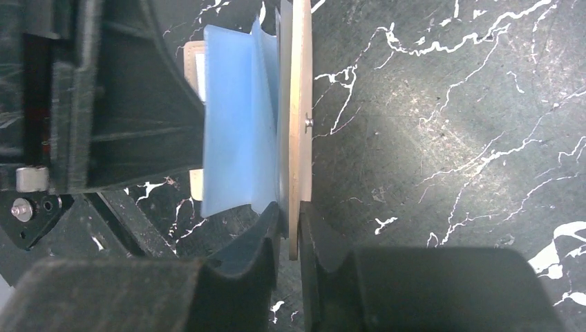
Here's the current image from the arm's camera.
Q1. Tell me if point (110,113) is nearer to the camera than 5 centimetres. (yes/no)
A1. no

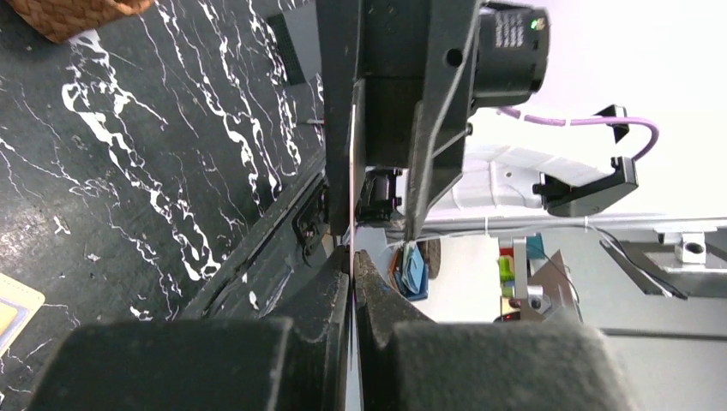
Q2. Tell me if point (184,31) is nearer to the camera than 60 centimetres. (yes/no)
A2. yes

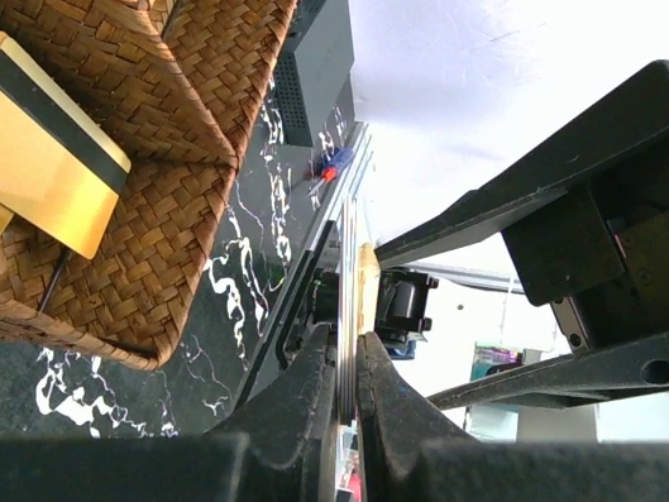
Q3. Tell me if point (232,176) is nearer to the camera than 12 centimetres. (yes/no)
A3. no

